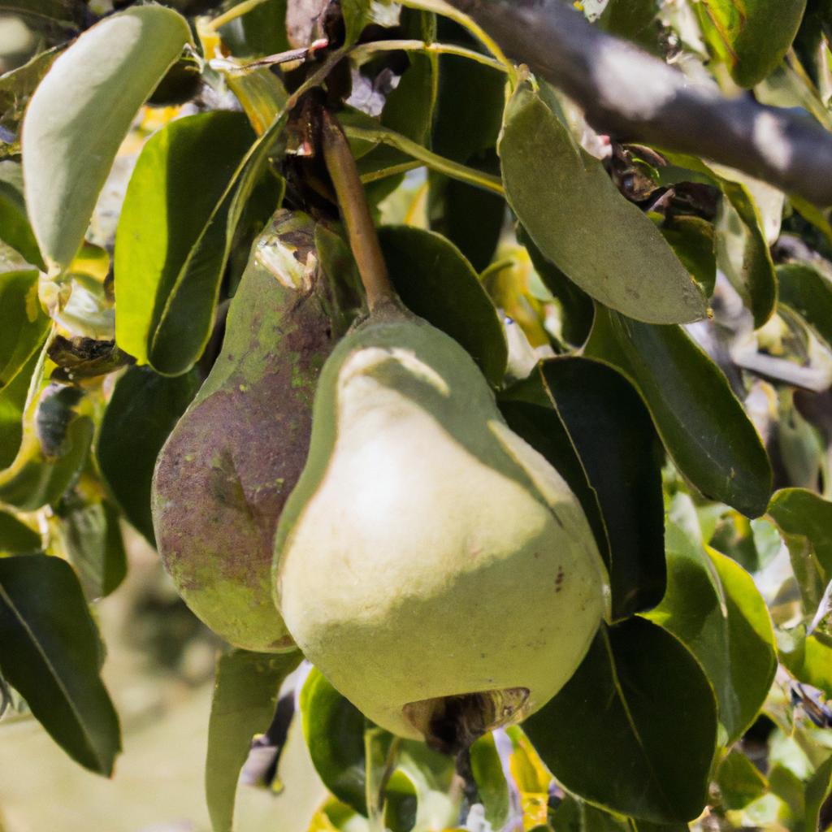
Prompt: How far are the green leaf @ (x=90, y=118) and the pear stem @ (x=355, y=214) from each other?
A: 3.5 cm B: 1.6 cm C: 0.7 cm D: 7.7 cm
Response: D

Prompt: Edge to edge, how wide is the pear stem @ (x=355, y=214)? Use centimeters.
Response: 0.6 cm

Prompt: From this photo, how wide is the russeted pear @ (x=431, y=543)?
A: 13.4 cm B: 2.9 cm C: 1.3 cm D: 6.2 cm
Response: D

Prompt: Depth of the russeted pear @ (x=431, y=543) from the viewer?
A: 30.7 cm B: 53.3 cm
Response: A

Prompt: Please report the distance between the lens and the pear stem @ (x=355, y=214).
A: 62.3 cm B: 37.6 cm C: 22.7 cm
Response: B

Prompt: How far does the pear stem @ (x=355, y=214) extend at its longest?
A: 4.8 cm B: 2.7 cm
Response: A

